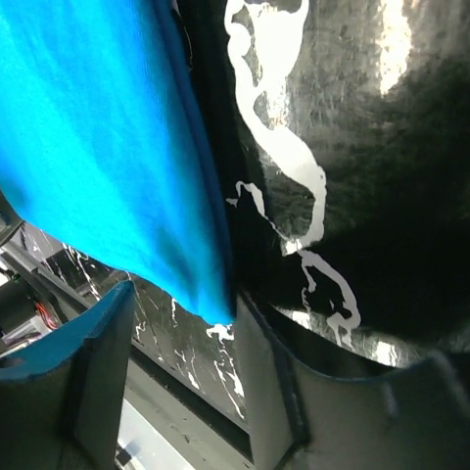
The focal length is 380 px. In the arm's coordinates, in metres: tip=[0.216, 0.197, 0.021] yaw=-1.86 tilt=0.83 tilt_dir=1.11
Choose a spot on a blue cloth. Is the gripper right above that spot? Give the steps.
Blue cloth: at (72, 90)
Spot straight below the gripper: (182, 289)
Gap right in the image ≈ -0.055 m
Gap up in the image ≈ 0.062 m
Image right, in the arm's axes = (cos(yaw), sin(yaw)) = (cos(-1.86), sin(-1.86)) = (-0.285, -0.958)
Image up, in the arm's axes = (-sin(yaw), cos(yaw)) = (0.958, -0.285)
Move = gap right · image right + gap up · image up = -0.055 · (-0.285, -0.958) + 0.062 · (0.958, -0.285) = (0.075, 0.035) m
Goal = tip + move = (0.216, 0.197) + (0.075, 0.035) = (0.291, 0.232) m
Distance to move = √(0.075² + 0.035²) = 0.083 m
Lined up (within 0.02 m)? 0.083 ≥ 0.02, so no
